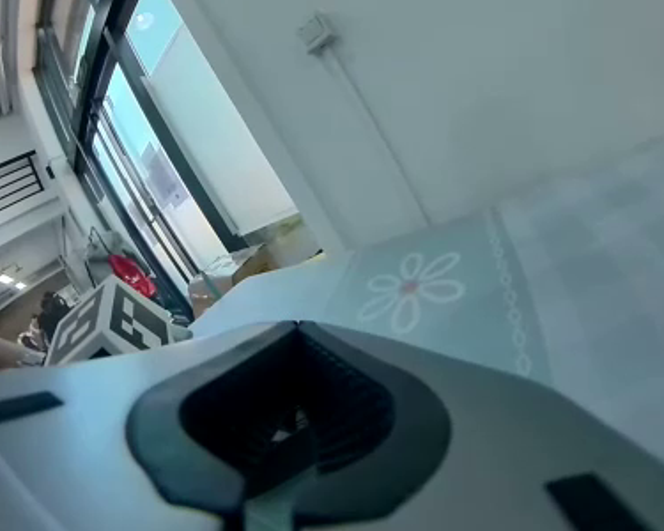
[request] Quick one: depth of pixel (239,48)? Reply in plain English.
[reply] It's about 23.6 inches away.
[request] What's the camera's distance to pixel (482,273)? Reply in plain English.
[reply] The camera is 11.8 inches from pixel (482,273).
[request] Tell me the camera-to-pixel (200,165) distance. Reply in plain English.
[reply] Around 56.3 inches.
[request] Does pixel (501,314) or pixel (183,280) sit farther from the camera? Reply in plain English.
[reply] The farther one is pixel (183,280).
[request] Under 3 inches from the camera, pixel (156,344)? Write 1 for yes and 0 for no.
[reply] 0
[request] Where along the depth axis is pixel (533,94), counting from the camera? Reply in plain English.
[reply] Approximately 16.6 inches.
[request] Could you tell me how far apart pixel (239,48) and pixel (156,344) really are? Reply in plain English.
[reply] Looks like 33.1 inches.
